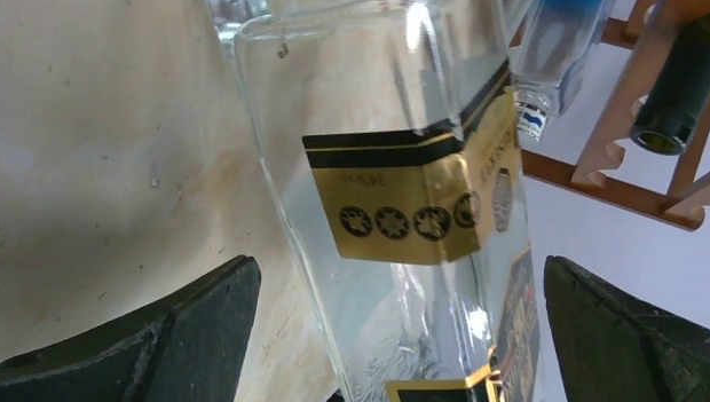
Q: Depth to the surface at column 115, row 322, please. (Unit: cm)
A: The depth is 9.8 cm.
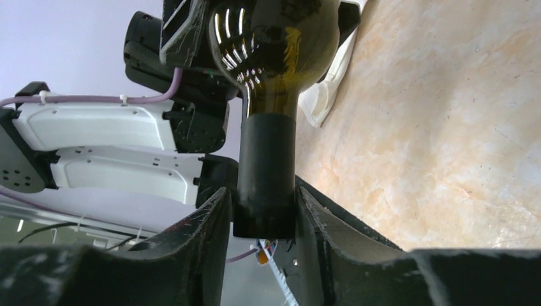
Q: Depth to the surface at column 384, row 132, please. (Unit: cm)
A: The depth is 29.9 cm.
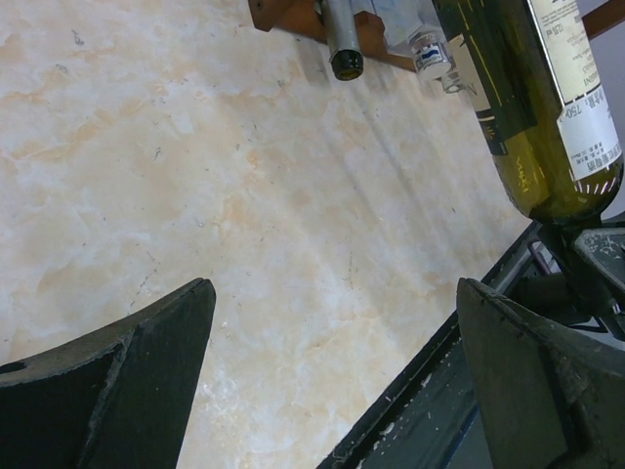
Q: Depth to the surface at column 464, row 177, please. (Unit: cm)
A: The depth is 52.1 cm.
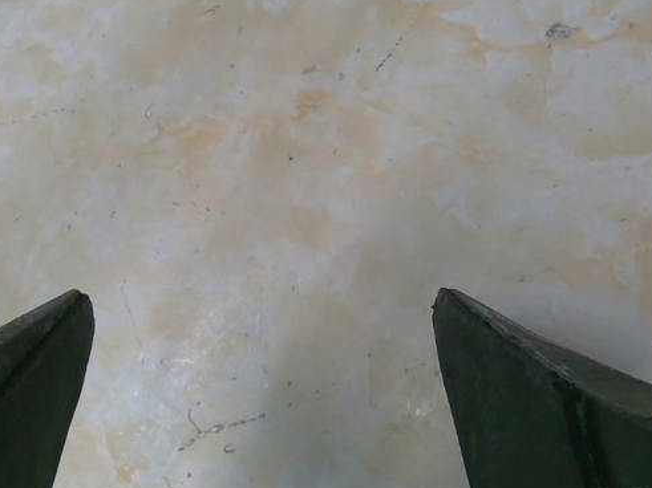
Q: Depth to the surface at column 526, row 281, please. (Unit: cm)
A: The depth is 17.1 cm.
